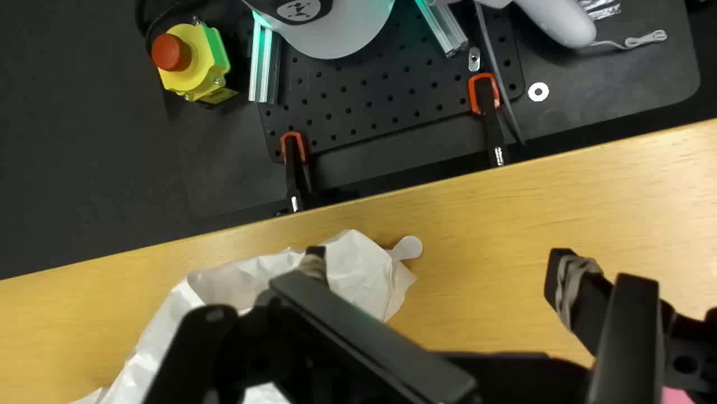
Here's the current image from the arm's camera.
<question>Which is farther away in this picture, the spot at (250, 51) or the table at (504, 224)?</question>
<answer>The spot at (250, 51).</answer>
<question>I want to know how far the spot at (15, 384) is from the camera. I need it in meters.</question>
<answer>0.515 m.</answer>
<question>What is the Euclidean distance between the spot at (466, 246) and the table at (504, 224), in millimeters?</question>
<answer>33 mm.</answer>
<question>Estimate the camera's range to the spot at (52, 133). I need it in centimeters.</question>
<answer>65.2 cm.</answer>
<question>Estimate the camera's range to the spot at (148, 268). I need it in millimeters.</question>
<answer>428 mm.</answer>
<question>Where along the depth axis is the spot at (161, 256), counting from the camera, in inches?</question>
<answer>16.6 in.</answer>
